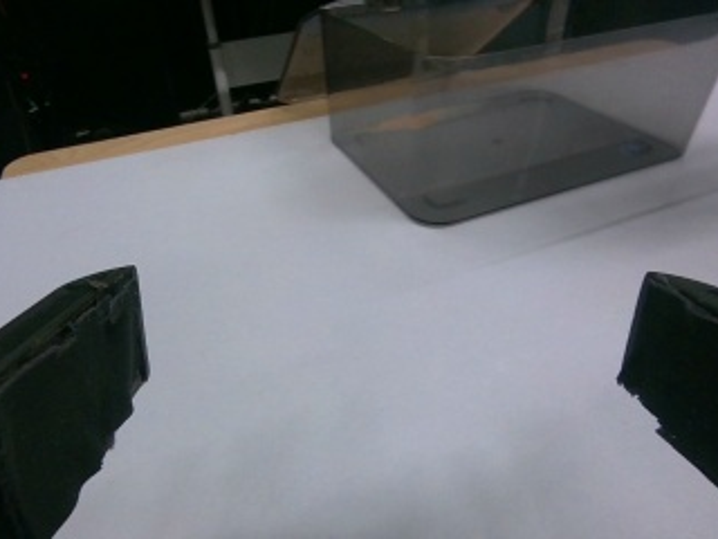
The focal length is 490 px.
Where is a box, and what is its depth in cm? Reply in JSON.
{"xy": [508, 99], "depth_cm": 25.7}
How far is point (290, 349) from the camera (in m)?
0.22
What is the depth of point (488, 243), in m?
0.28
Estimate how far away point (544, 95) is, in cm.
26.5
